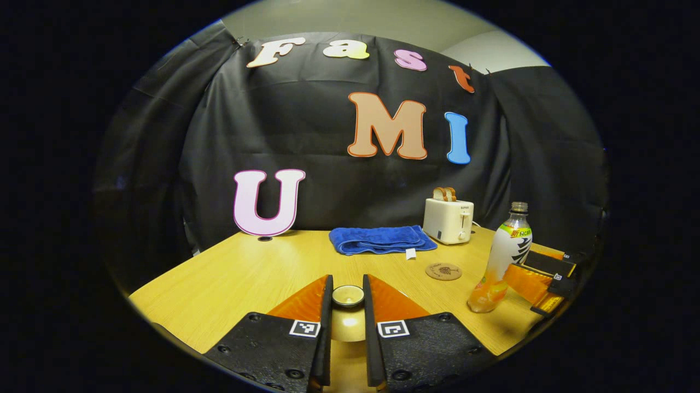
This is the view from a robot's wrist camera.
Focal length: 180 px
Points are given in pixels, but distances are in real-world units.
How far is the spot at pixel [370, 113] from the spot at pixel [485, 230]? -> 30.7 in
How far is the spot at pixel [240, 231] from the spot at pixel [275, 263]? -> 13.6 in
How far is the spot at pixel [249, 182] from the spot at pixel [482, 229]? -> 41.3 in
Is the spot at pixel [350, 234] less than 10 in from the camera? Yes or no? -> No
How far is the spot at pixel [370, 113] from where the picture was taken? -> 24.5 in
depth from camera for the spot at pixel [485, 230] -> 24.6 in
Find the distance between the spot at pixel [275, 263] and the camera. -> 14.7 in
